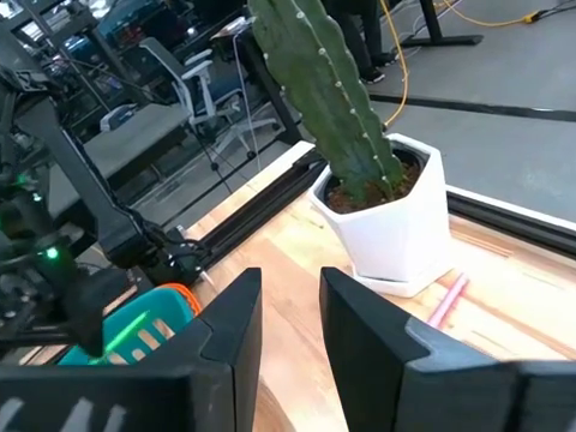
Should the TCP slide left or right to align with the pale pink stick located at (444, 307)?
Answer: Relative to the gripper, the pale pink stick located at (444, 307) is on the right.
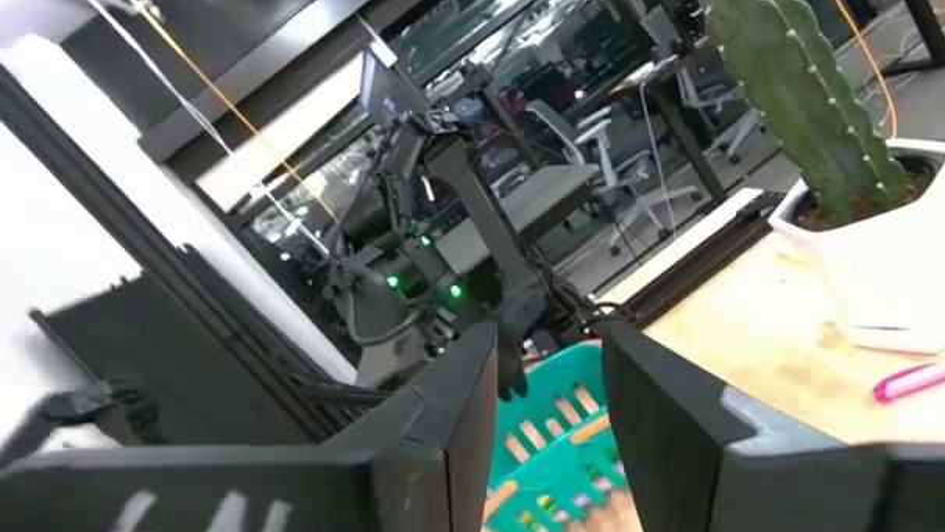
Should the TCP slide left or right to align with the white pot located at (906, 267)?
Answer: Relative to the gripper, the white pot located at (906, 267) is on the right.
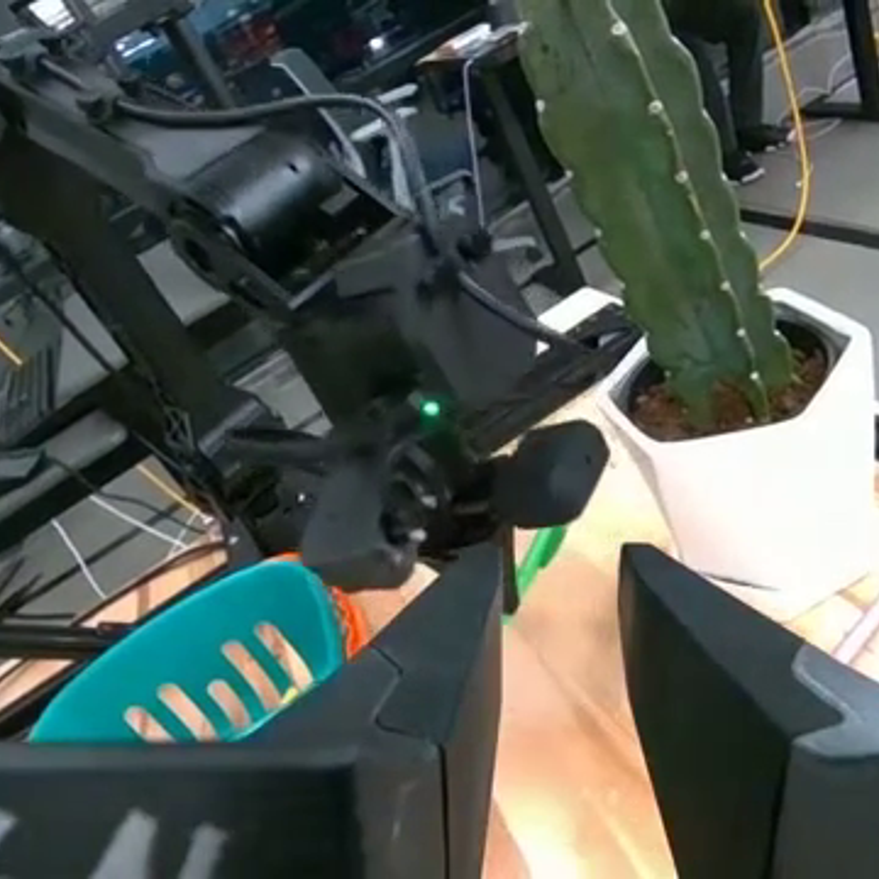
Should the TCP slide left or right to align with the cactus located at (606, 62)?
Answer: Relative to the gripper, the cactus located at (606, 62) is on the right.
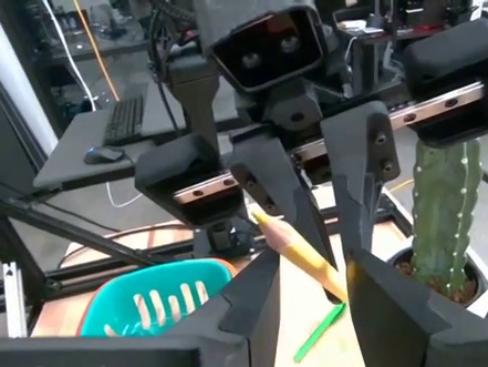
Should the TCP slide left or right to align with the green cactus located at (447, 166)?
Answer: Relative to the gripper, the green cactus located at (447, 166) is on the right.
